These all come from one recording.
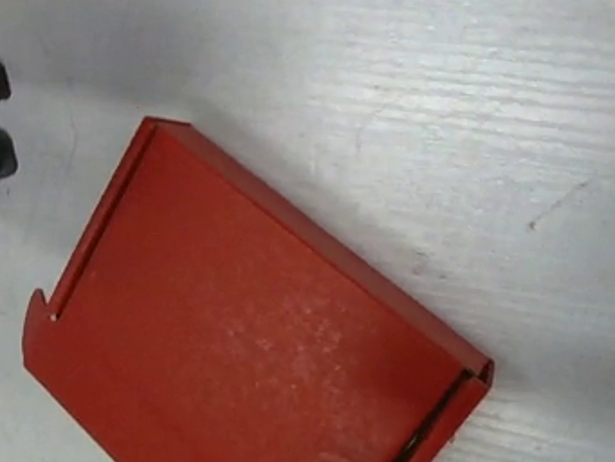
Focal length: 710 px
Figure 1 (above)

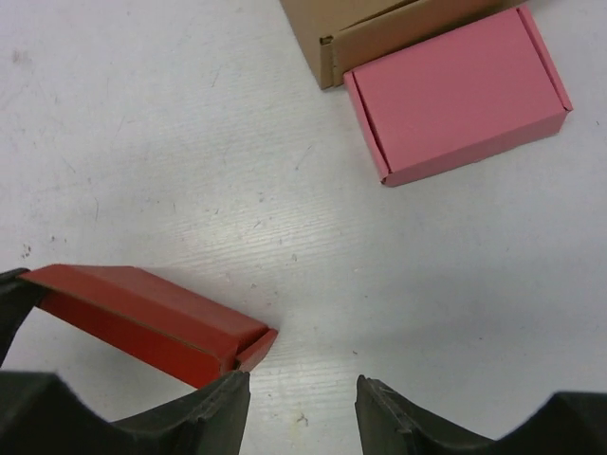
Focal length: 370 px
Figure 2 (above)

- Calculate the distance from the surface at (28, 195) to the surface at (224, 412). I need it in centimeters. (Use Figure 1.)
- 11.6 cm
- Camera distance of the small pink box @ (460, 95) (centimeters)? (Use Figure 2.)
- 23.4 cm
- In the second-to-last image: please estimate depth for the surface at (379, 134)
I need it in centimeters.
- 20.8 cm
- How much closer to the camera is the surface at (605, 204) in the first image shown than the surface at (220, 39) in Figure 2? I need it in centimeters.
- 10.2 cm
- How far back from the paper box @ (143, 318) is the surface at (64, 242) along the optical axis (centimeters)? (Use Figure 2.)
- 10.2 cm
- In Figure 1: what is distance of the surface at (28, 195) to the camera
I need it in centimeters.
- 26.2 cm
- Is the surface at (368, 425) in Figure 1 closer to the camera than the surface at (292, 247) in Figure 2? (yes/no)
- yes
